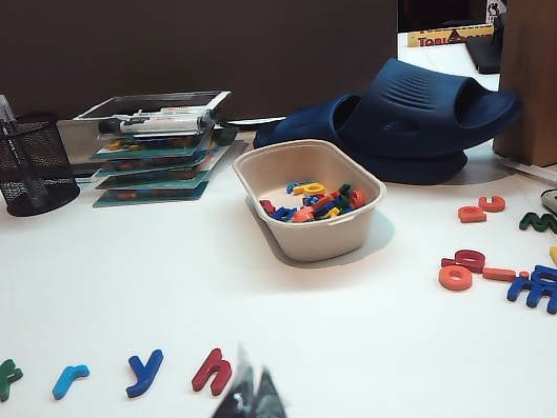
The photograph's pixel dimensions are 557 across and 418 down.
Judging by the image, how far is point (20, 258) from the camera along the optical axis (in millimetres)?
488

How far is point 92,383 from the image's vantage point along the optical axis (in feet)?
1.072

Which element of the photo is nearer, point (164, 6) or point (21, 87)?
point (164, 6)

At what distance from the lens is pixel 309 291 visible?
0.379 meters

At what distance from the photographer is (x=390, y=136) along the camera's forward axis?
19.55 inches

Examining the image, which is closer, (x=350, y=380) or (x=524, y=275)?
(x=350, y=380)

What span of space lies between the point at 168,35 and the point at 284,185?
300 mm

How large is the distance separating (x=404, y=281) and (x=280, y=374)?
0.126 meters

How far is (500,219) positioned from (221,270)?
0.842 feet

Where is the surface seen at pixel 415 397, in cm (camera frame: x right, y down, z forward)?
(8.0, 11.0, 28.0)

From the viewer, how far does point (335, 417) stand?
0.904ft

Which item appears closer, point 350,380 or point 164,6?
point 350,380

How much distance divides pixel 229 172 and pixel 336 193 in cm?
19.7

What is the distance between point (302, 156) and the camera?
21.15 inches

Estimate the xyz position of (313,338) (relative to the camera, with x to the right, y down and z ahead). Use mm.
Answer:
(24, 89, 333)

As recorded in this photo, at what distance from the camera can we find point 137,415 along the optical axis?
0.298 meters

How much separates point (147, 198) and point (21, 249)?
0.138 meters

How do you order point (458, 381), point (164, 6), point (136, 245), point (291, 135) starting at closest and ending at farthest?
point (458, 381), point (136, 245), point (291, 135), point (164, 6)

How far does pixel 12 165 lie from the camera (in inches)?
21.90

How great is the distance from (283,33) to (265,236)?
0.334 meters

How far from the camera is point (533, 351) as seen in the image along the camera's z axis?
29.6cm

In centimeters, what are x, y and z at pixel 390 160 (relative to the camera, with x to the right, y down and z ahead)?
(12.1, -5.2, 51.2)

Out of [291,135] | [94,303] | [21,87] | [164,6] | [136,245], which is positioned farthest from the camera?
[21,87]
